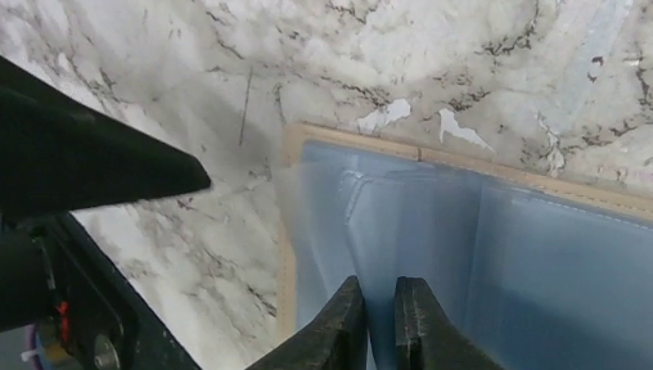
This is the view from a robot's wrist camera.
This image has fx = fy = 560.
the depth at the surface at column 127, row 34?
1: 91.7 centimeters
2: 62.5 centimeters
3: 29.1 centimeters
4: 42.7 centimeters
3
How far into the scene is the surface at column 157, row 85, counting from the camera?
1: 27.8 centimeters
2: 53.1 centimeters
1
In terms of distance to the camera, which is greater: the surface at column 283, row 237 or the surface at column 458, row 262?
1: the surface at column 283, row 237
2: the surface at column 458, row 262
1
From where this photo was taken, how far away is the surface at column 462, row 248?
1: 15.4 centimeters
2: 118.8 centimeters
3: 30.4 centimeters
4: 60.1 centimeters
1
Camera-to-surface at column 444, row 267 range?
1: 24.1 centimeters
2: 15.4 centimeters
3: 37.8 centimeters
2
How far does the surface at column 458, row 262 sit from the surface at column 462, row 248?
0.4 centimeters
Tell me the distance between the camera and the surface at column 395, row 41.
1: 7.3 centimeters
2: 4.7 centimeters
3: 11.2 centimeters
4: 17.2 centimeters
4
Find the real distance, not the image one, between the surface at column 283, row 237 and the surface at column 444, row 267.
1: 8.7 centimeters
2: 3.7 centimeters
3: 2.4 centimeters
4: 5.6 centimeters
1
